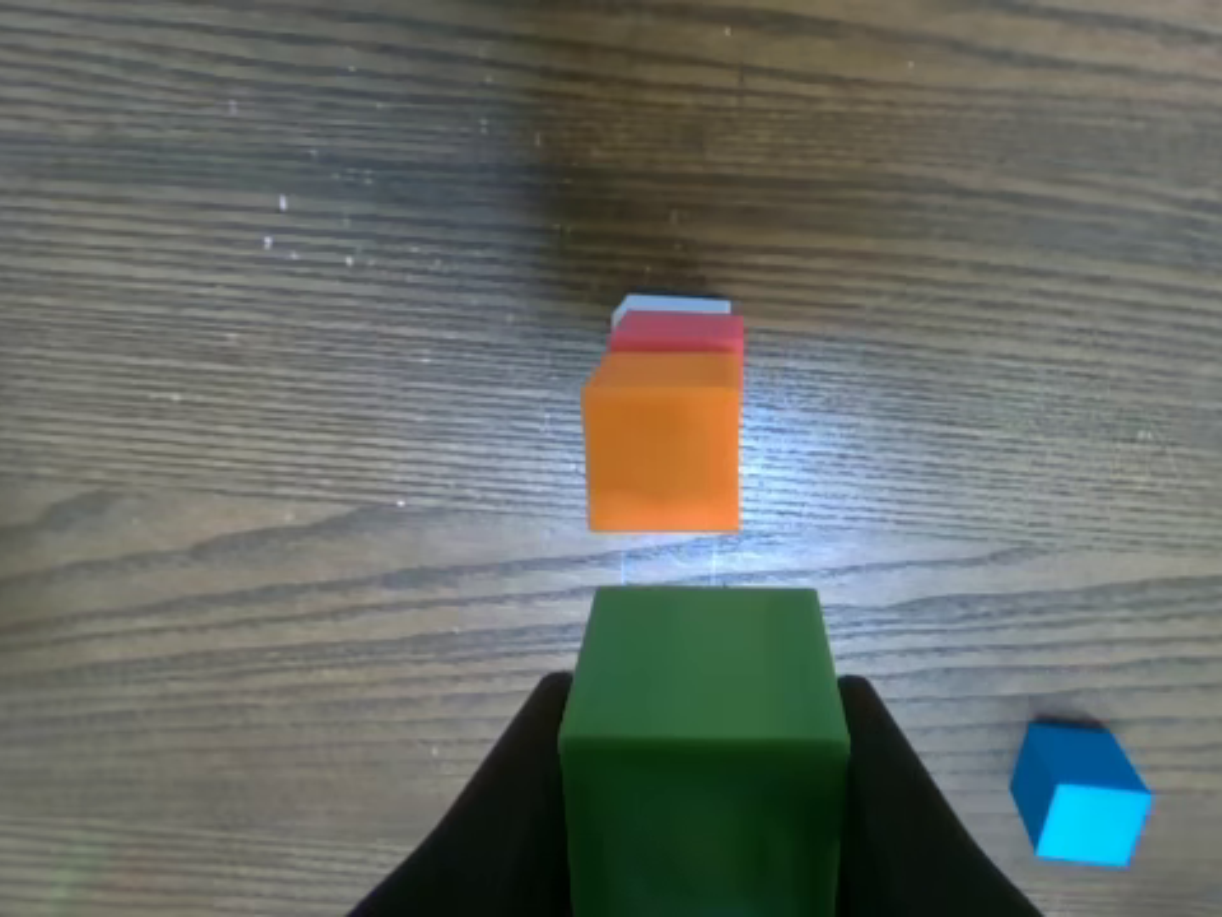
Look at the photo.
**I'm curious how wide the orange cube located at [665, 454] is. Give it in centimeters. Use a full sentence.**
The orange cube located at [665, 454] measures 2.5 centimeters across.

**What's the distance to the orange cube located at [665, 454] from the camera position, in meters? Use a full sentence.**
Looking through the camera, the orange cube located at [665, 454] is about 0.142 meters away.

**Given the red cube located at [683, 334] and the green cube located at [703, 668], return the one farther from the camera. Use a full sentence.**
Out of the red cube located at [683, 334] and the green cube located at [703, 668], the one further from the camera is the red cube.

